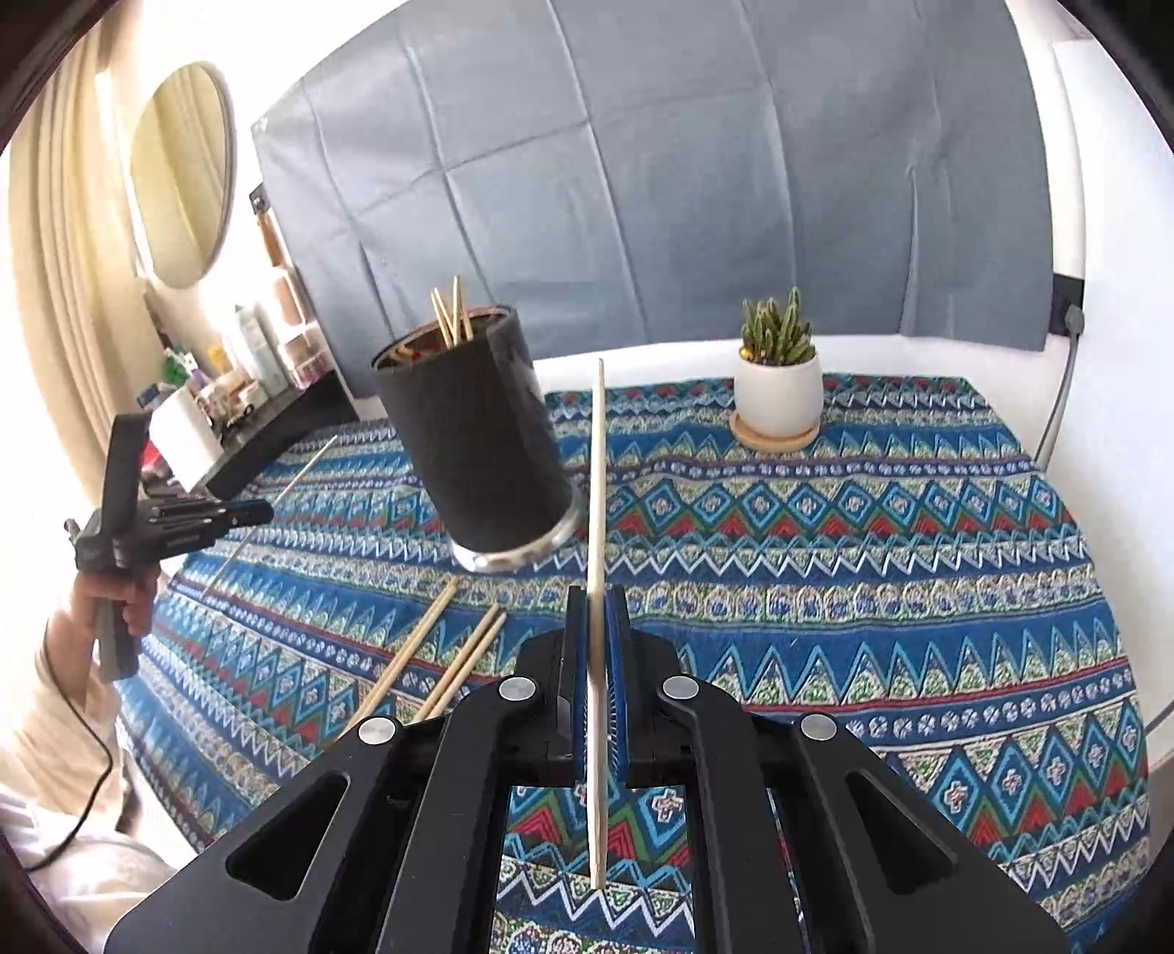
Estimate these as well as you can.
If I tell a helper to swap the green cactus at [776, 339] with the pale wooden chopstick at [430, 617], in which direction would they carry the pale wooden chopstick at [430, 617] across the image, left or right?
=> right
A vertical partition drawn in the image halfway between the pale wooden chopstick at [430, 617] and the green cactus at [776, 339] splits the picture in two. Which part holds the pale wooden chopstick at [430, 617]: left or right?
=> left
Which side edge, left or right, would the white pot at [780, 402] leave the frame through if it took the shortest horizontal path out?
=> right
